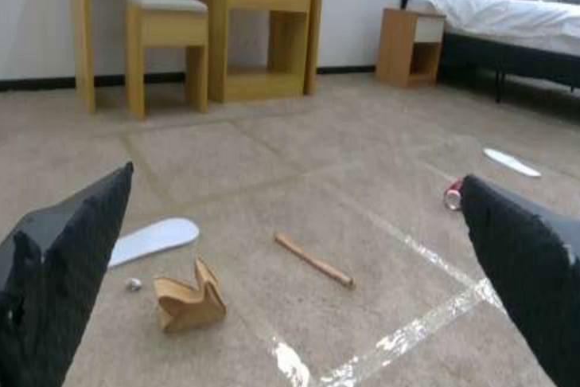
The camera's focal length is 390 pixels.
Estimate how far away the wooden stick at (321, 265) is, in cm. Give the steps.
Physical size ≈ 23.7 cm
Endpoints: (274, 236), (354, 286)
Apparent size = √((354 − 274)² + (286 − 236)²) = 94 px
Distance = focal length × physical size / apparent size = 390 × 23.7 / 94 = 98.3 cm
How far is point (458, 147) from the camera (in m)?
1.85
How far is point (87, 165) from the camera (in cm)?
132.7
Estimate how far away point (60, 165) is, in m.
1.31
